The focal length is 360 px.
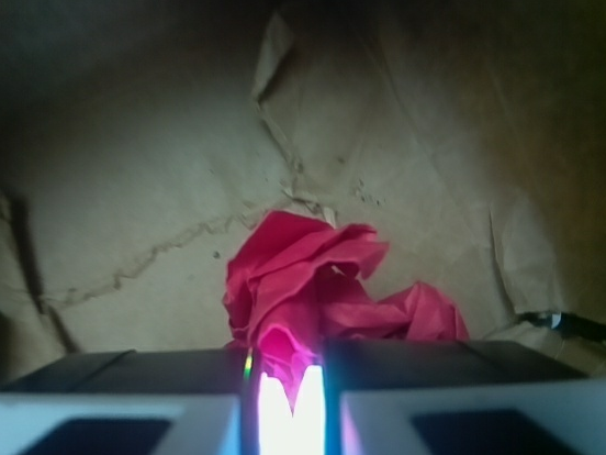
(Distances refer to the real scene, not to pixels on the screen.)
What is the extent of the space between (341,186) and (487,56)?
0.221 feet

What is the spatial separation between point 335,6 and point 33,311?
16.4 centimetres

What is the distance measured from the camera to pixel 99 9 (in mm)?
122

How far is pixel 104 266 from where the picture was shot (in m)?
0.13

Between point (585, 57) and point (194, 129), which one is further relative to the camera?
point (194, 129)

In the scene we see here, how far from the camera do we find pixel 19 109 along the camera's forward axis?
0.414 feet

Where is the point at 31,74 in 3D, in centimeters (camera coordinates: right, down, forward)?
(-10.0, -5.7, 12.3)

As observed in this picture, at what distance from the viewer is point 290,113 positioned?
141 millimetres

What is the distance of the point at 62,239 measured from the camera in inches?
4.98

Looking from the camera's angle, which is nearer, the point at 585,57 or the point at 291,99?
the point at 585,57

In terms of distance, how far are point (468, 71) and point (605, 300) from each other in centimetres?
9.0

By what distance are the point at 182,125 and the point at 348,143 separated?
6.5 centimetres

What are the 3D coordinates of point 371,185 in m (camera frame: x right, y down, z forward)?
(0.027, -0.017, 0.146)

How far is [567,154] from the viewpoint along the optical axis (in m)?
0.12

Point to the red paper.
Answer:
(322, 295)

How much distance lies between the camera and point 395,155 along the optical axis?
0.15 meters

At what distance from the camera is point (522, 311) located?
138 mm
